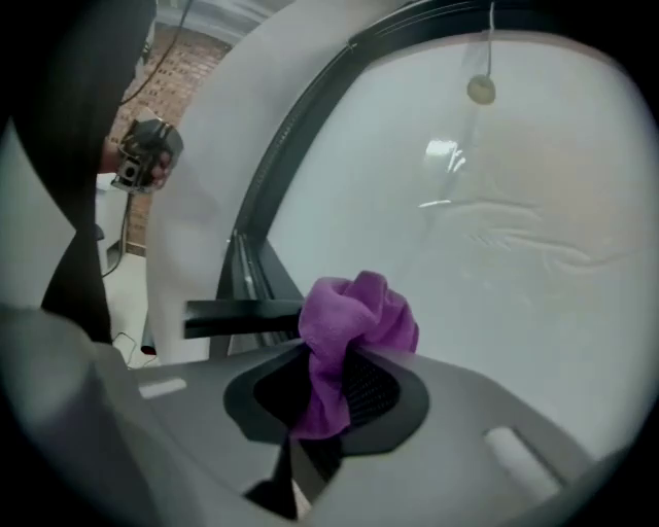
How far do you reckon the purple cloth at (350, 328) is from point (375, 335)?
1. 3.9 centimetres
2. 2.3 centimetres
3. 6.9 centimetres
2.
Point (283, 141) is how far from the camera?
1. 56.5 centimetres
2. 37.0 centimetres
2.
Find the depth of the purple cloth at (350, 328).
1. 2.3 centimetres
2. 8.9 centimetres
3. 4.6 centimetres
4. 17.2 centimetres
2.
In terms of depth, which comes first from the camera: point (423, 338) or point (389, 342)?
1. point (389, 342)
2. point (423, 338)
1.
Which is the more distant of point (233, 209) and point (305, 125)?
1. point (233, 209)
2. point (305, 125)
1.
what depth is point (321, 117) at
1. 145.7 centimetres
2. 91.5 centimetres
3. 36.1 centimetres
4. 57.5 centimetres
3.
